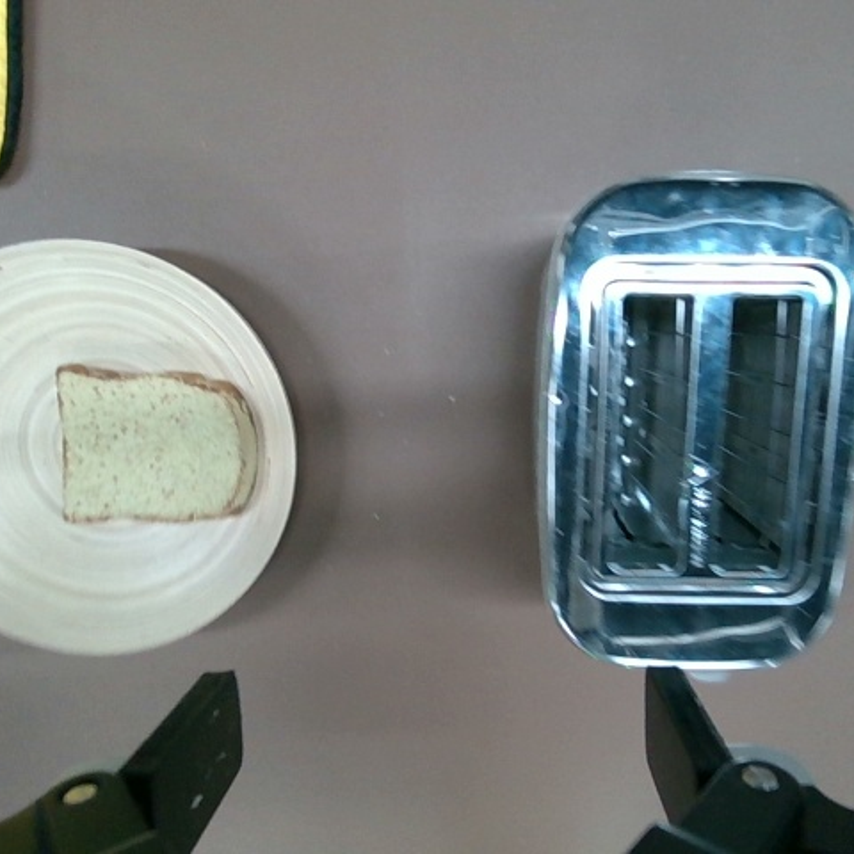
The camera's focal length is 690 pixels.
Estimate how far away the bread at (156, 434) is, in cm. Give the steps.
Actual span ≈ 11.0 cm
Edges: (156, 374), (156, 520)
Apparent span = 520 − 374 = 146 px
Distance from the camera = focal length × actual span ÷ apparent span = 690 × 11.0 ÷ 146 = 52.0 cm
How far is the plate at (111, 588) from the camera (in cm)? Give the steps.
Actual span ≈ 30.7 cm
Edges: (104, 244), (104, 653)
Apparent span = 653 − 244 = 409 px
Distance from the camera = focal length × actual span ÷ apparent span = 690 × 30.7 ÷ 409 = 51.8 cm
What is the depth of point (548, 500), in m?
0.344
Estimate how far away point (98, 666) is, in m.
0.572
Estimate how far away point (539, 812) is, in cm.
56.9
